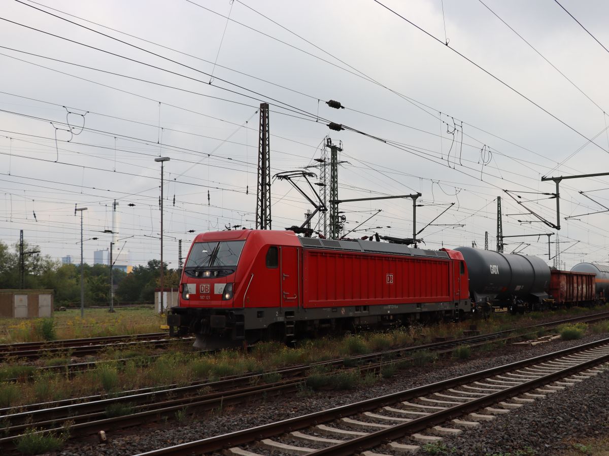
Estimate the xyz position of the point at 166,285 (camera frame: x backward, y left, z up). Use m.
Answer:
(-73.69, 19.14, -7.96)

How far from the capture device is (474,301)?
28203 mm

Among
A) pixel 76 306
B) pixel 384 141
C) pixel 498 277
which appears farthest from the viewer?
pixel 76 306

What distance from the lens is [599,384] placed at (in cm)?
1189

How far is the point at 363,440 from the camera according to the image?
744 centimetres

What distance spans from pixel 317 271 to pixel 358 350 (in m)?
2.89

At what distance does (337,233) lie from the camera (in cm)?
3133

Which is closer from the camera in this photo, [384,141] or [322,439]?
[322,439]

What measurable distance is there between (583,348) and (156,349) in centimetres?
1441

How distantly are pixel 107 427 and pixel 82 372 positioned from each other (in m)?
4.97

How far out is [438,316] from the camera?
82.0ft

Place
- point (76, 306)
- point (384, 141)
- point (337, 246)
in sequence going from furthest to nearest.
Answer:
1. point (76, 306)
2. point (384, 141)
3. point (337, 246)

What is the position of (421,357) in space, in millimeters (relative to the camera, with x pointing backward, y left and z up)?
(-15352, -3399, -3744)

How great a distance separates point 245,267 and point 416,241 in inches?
422

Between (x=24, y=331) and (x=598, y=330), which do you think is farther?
(x=598, y=330)

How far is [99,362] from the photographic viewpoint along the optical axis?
13.2m

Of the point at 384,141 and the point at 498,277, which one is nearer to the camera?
the point at 384,141

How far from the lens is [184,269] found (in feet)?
55.8

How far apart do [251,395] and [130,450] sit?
363 centimetres

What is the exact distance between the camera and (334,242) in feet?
61.4

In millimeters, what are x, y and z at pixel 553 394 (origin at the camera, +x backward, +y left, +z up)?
(-11008, -5175, -3454)

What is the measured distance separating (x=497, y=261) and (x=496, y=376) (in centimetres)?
1705

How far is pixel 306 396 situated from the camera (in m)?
11.1
